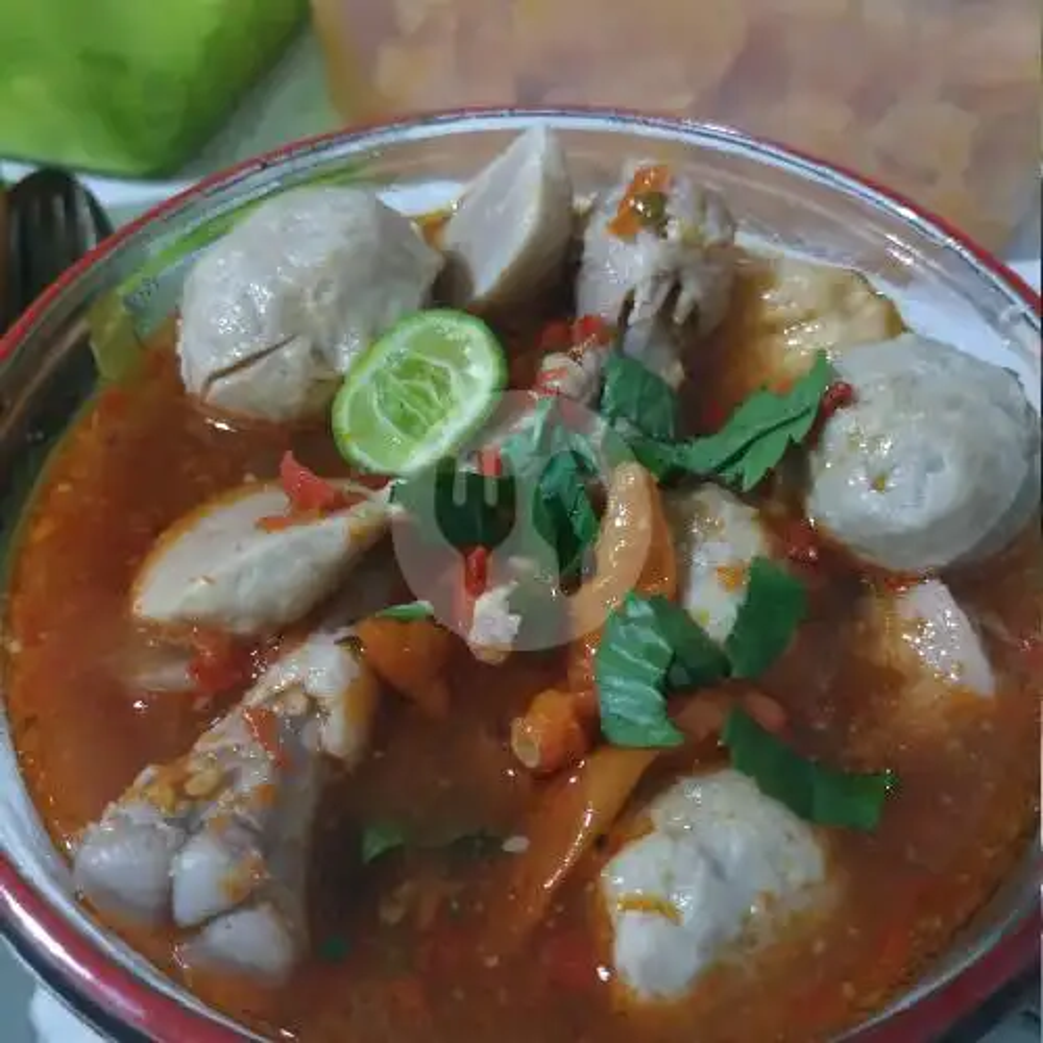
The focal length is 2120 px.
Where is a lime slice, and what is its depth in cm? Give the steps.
Location: (418, 391)
Edges: (343, 455), (491, 330)
Size in the image = sqrt((491 - 343)^2 + (455 - 330)^2) = 194 px
Physical size ≈ 3.5 cm
Depth = focal length * physical size / size in the image = 2120 * 3.5 / 194 = 38.2 cm
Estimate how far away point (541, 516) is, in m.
0.37
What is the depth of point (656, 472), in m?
0.38
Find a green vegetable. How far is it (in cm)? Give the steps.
Location: (745, 434)
Edges: (658, 476), (831, 378)
Size in the image = sqrt((831 - 658)^2 + (476 - 378)^2) = 199 px
Physical size ≈ 3.6 cm
Depth = focal length * physical size / size in the image = 2120 * 3.6 / 199 = 38.4 cm
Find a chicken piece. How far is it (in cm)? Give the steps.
Location: (236, 816)
Edges: (161, 920), (349, 645)
Size in the image = sqrt((349 - 161)^2 + (920 - 645)^2) = 333 px
Physical size ≈ 5.4 cm
Depth = focal length * physical size / size in the image = 2120 * 5.4 / 333 = 34.4 cm
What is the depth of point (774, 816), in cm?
34.5
